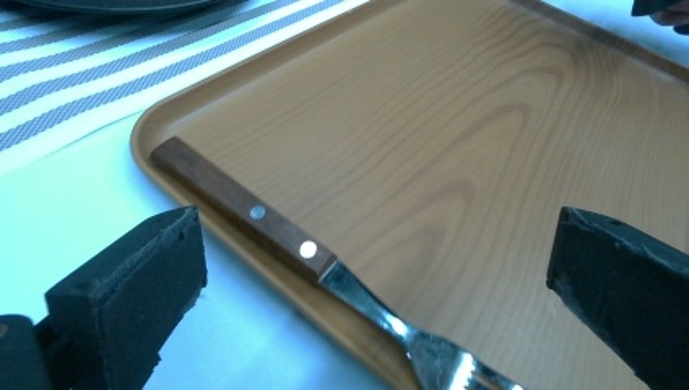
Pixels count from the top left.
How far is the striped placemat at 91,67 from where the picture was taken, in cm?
20.3 centimeters
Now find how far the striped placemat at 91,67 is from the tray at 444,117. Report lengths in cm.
21.3 centimeters
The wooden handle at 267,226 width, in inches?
0.6 inches
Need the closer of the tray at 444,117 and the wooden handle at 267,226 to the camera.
The wooden handle
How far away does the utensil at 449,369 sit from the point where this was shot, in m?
0.128 meters
